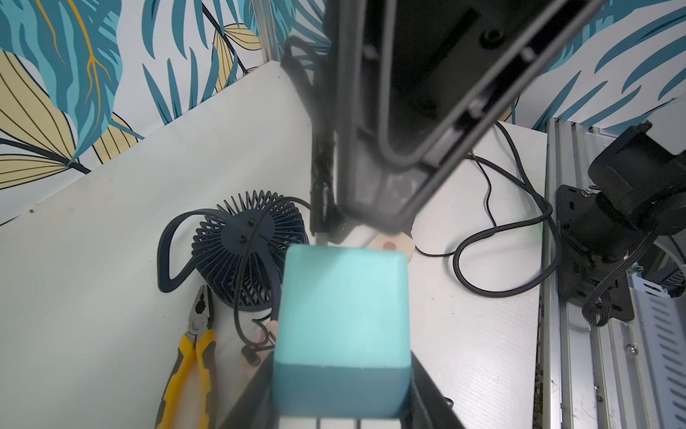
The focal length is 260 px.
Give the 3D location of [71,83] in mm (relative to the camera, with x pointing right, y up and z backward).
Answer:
(-442, 199, -409)

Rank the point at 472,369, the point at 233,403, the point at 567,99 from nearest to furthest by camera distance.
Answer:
the point at 233,403 < the point at 472,369 < the point at 567,99

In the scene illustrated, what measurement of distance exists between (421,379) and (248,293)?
0.780 ft

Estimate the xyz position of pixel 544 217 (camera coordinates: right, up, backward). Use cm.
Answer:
(27.3, -0.3, -35.4)

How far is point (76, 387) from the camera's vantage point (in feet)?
0.83

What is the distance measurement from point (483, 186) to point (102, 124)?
683mm

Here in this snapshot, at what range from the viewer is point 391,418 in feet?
0.24

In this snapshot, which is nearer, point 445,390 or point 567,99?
point 445,390

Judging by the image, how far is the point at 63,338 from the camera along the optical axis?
0.920ft

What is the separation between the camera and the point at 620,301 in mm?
303

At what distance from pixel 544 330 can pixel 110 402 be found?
45.9 centimetres

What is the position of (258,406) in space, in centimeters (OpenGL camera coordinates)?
(-2.2, -4.7, -6.8)

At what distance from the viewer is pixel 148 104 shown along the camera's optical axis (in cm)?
51.9

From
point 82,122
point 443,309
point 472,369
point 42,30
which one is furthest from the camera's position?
point 82,122

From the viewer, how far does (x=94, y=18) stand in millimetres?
410

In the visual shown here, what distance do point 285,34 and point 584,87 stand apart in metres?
0.70

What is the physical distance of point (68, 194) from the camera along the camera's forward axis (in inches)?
16.21

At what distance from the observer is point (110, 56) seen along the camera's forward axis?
0.44 m

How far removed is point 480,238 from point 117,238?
51.7cm

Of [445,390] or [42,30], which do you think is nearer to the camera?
[445,390]

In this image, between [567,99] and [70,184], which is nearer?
[70,184]

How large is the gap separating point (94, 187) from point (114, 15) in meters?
0.28

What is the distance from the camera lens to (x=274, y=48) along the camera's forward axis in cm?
74.3
